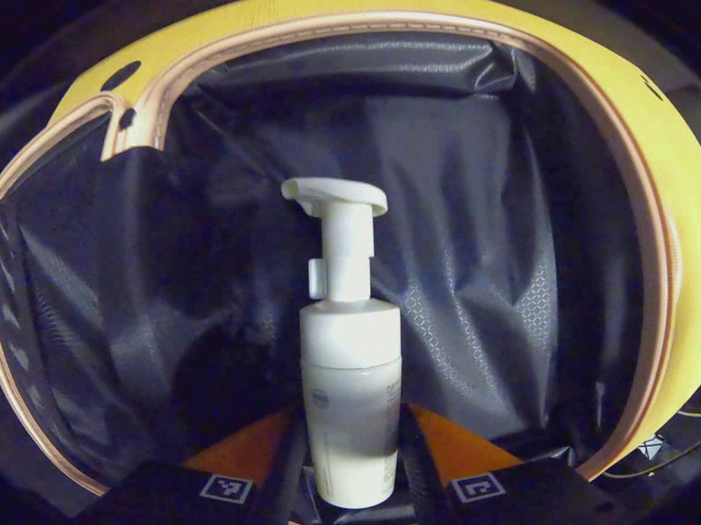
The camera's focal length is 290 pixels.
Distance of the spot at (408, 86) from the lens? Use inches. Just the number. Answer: 5.2
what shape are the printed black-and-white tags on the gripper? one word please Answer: square
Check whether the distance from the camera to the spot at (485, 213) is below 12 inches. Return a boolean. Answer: true
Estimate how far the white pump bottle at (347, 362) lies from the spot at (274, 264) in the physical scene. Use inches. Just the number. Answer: 2.4
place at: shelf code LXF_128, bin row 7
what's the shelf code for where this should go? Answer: LXF_128
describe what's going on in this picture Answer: a white pump bottle is held between the orange and black fingers of a gripper. behind it is an open yellow bag or case with a pinkish zipper edge and a shiny dark lining.
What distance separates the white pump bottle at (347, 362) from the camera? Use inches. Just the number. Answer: 3.8
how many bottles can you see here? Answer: just one
